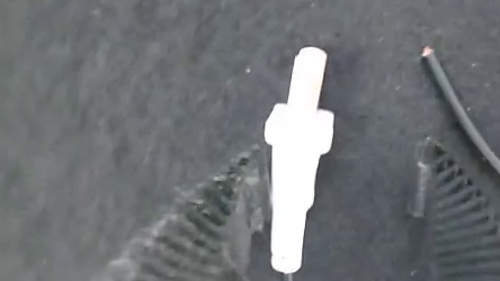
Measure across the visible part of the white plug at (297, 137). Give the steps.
Real size ~ 5.4 cm
Edges: (287, 273), (305, 48)
Size in the image = sqrt((305 - 287)**2 + (273 - 48)**2) = 226 px
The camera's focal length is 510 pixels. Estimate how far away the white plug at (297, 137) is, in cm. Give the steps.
Distance from the camera = focal length * real size / size in the image = 510 * 5.4 / 226 = 12.2 cm
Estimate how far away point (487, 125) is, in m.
0.138
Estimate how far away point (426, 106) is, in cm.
13.4
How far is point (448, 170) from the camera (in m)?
0.117
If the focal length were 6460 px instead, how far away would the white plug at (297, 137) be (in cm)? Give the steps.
Distance from the camera = focal length * real size / size in the image = 6460 * 5.4 / 226 = 154.4 cm
